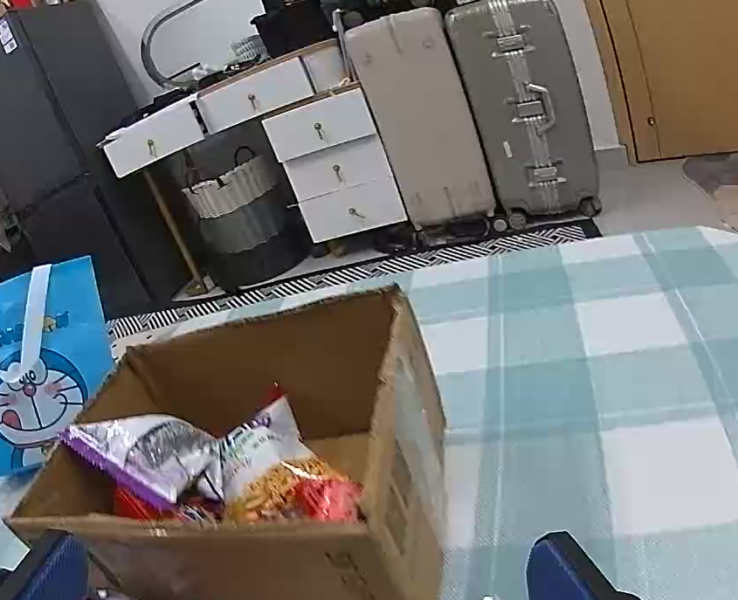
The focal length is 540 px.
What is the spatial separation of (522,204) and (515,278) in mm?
1515

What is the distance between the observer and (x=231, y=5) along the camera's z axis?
221.4cm

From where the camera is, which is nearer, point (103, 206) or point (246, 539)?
point (246, 539)

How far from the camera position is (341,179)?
6.603 ft

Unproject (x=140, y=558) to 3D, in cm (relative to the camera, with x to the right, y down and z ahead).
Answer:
(-9.3, 10.5, 18.6)

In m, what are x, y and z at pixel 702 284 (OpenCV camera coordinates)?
(0.278, -0.024, 0.384)

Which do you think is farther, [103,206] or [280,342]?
[103,206]

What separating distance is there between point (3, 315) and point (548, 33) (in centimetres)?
177.2

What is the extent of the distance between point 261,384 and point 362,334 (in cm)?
7.8

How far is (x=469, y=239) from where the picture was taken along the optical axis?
6.456ft

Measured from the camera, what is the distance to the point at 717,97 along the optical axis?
221.2cm

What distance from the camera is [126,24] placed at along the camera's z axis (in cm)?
241.7

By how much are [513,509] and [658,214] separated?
1.94 meters

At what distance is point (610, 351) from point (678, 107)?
262.8 centimetres

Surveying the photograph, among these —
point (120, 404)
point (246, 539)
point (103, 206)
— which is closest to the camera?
point (246, 539)

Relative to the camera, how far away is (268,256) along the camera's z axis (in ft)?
7.36

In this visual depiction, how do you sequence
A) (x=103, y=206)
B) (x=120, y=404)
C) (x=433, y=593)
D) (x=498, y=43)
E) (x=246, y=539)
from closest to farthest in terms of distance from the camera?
(x=246, y=539) → (x=433, y=593) → (x=120, y=404) → (x=498, y=43) → (x=103, y=206)

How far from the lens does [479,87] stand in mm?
1744

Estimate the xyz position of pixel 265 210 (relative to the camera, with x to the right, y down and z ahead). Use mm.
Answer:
(-429, -382, 2217)

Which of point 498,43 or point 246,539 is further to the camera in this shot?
point 498,43

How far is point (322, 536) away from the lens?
0.505 ft

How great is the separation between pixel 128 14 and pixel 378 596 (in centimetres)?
305.1

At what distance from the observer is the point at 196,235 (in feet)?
7.99
